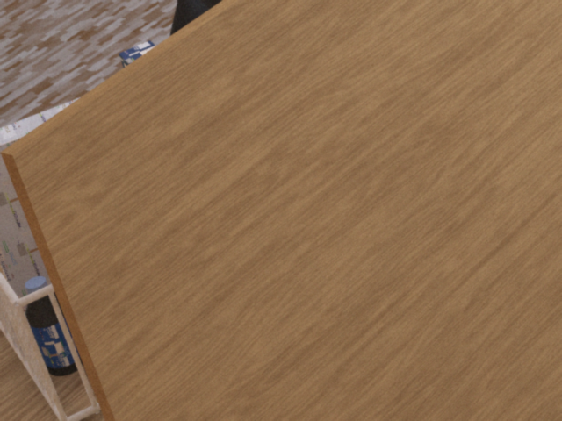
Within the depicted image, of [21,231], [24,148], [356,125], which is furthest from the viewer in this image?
[21,231]

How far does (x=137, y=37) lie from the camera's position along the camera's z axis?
215.92 inches

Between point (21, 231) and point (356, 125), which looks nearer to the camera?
point (356, 125)

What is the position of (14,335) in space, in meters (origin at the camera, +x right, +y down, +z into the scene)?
(-0.380, 0.178, 2.422)

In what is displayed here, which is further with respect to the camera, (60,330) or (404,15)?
(60,330)

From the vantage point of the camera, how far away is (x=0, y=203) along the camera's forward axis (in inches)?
96.02

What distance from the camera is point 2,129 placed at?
2.45m

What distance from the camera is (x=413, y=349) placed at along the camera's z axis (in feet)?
7.25

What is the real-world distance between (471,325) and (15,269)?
68.0 cm

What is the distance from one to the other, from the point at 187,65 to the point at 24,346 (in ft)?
2.31

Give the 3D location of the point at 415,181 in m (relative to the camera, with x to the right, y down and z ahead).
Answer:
(0.171, -0.037, 2.150)

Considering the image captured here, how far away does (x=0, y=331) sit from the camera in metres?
2.56

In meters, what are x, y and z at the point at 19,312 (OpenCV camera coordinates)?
(-0.339, 0.133, 2.202)

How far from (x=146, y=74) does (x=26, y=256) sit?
0.77 meters

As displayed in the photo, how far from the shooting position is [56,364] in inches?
94.48

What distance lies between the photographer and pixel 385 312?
7.063ft

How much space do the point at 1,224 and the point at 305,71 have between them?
26.67 inches

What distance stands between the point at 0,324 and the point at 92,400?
0.32 metres

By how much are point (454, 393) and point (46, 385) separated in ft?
1.81

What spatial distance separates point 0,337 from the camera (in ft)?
8.35

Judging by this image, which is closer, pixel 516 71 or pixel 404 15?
pixel 404 15

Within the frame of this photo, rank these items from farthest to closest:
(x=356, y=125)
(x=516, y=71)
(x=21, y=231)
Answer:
(x=21, y=231) > (x=516, y=71) > (x=356, y=125)

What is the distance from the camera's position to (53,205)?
172.4cm
